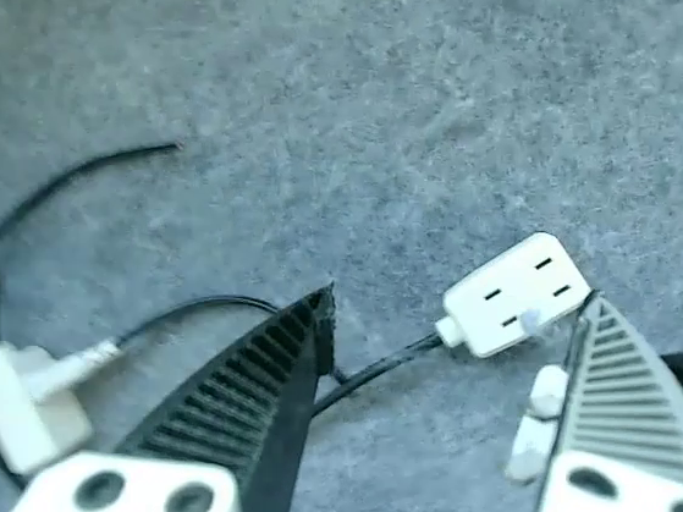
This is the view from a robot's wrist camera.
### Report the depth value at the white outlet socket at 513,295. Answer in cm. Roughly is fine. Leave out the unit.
22

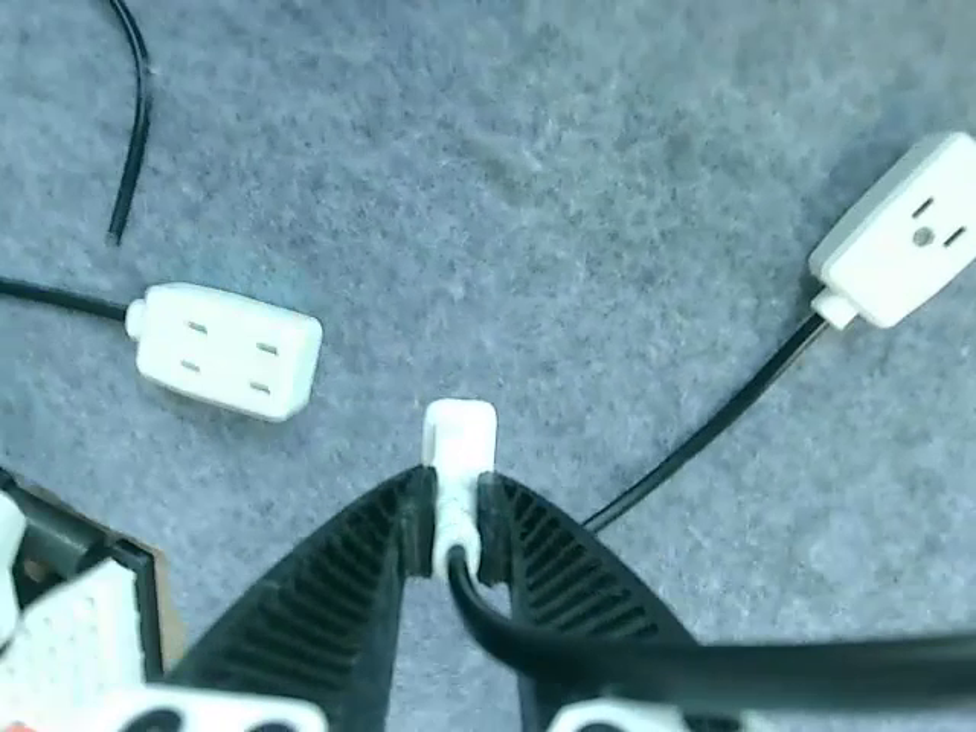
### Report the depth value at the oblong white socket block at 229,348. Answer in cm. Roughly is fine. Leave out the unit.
20

